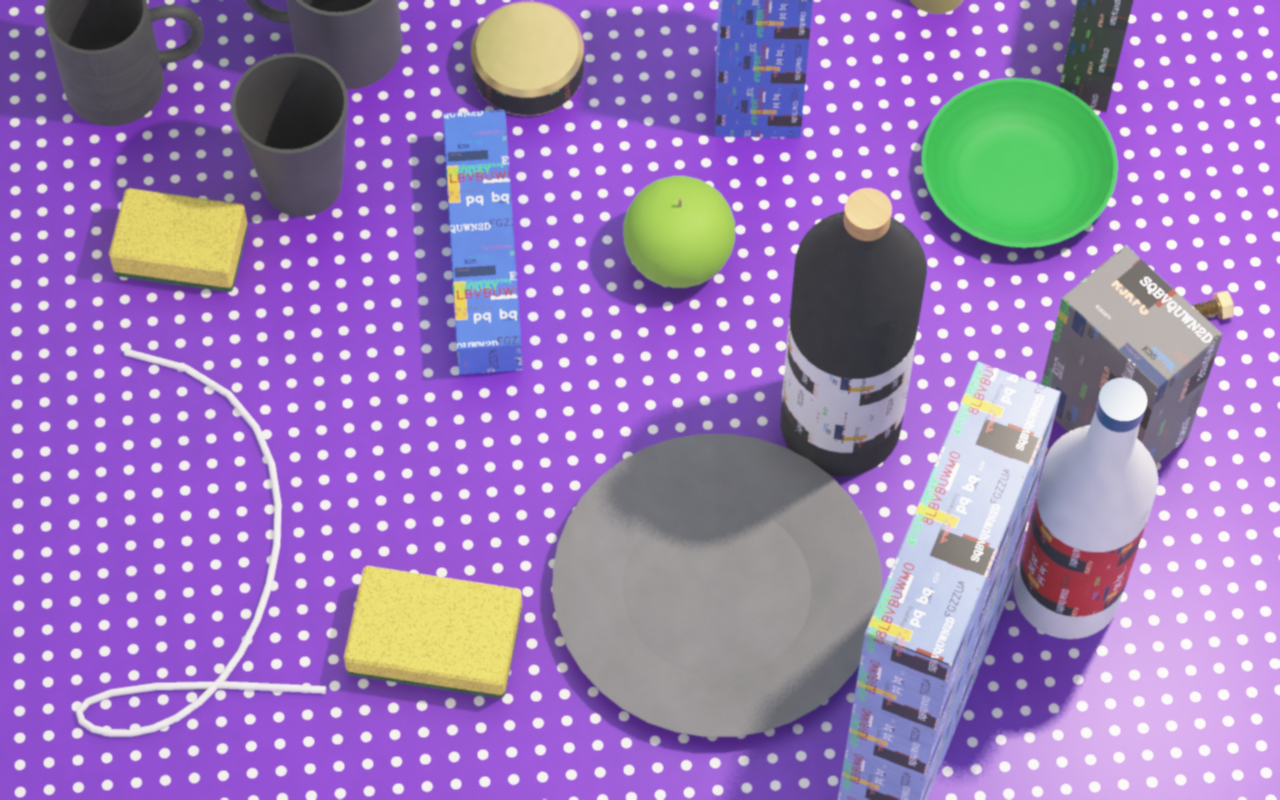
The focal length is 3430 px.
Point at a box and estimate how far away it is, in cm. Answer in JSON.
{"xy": [482, 242], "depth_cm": 250.2}
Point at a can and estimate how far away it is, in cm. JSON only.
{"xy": [527, 58], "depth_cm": 258.0}
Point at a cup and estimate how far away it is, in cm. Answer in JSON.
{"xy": [291, 121], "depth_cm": 254.9}
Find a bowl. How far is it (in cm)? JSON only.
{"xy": [1019, 162], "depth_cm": 257.7}
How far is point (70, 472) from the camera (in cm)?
246.4
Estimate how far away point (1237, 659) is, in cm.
240.3
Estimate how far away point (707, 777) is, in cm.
236.2
